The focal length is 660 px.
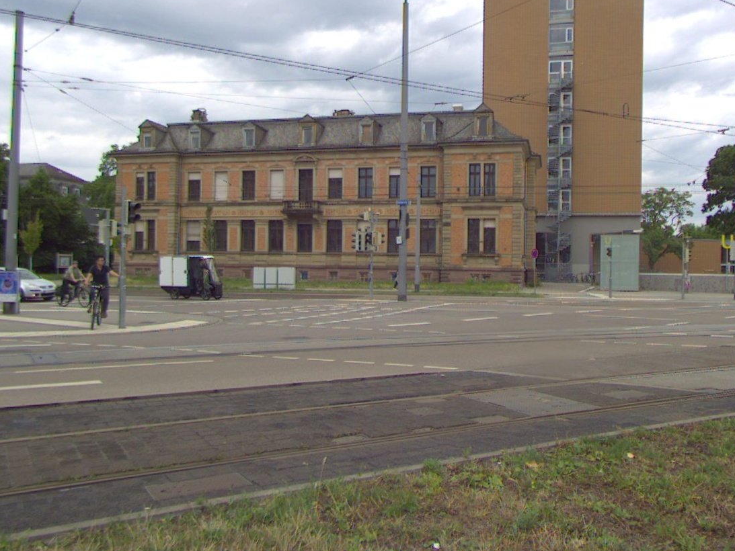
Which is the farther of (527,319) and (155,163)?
(155,163)

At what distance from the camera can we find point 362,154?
53.9m

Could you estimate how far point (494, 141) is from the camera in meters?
50.2

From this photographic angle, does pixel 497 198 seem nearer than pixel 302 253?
Yes

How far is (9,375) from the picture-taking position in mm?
8816

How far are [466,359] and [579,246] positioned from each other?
69.2 meters

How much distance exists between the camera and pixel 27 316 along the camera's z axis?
17.9 metres

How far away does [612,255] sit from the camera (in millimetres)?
50792

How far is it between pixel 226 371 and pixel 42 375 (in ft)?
7.70

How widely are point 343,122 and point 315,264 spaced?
12062 mm

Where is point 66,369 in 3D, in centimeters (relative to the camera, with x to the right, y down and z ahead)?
(-416, 125, 928)

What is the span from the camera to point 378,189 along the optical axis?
2112 inches

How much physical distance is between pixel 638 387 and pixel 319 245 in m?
47.5

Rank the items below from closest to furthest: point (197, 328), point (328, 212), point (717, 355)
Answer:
point (717, 355) < point (197, 328) < point (328, 212)

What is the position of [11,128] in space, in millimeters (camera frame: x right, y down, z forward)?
(-10870, -4309, 20334)

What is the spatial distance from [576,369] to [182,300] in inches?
799

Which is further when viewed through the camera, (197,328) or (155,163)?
(155,163)

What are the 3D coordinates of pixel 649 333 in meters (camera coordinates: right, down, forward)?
(6.49, 1.29, 15.13)

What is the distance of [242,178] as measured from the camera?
57.7 meters

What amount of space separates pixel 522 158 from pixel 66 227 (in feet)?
146

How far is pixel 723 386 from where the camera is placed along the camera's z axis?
338 inches

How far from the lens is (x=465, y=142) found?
50.9m

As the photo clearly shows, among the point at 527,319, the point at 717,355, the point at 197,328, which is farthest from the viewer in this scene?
the point at 527,319
